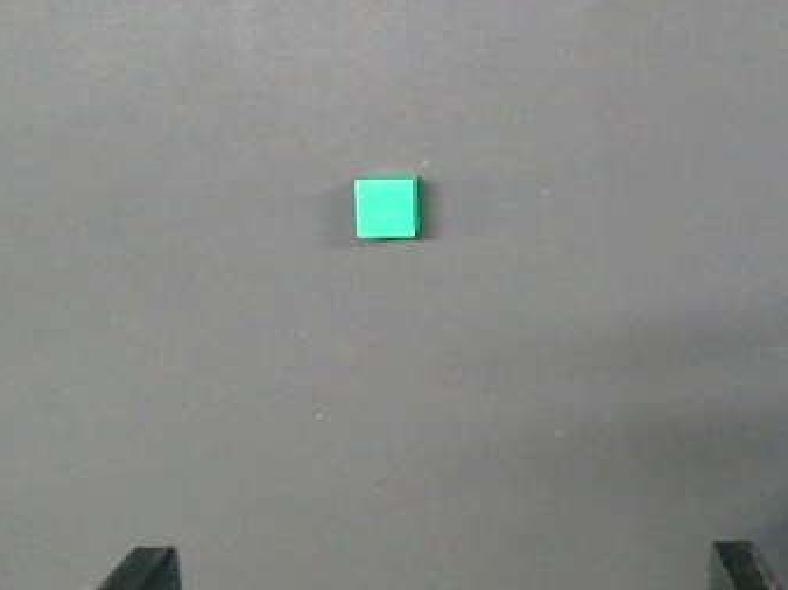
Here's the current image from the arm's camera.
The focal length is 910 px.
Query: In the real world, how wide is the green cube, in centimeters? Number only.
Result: 3.9
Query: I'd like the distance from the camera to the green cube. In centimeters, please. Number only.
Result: 55.5
